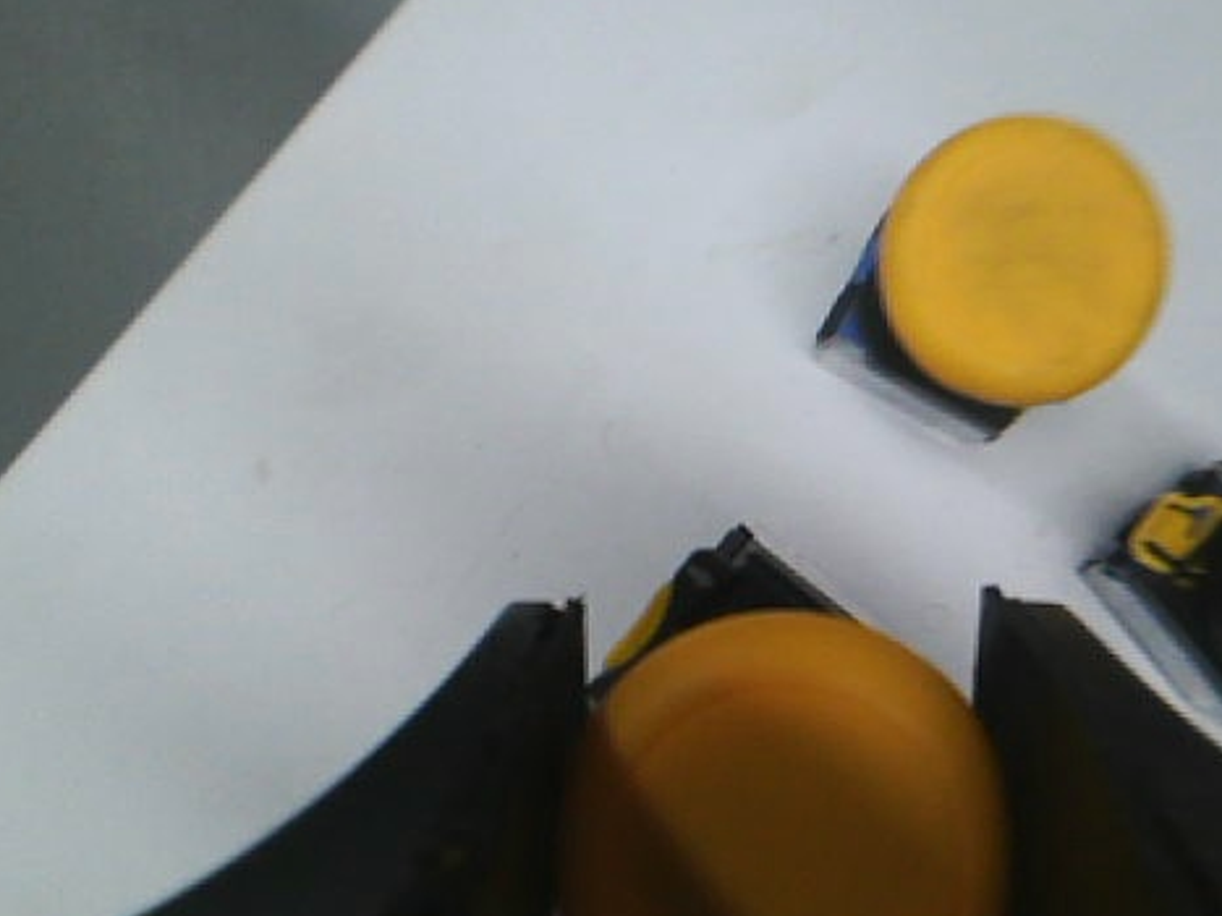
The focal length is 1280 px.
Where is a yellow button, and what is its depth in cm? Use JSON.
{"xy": [1027, 244], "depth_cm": 16.4}
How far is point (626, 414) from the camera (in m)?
0.24
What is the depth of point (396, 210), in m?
0.24
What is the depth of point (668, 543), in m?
0.23
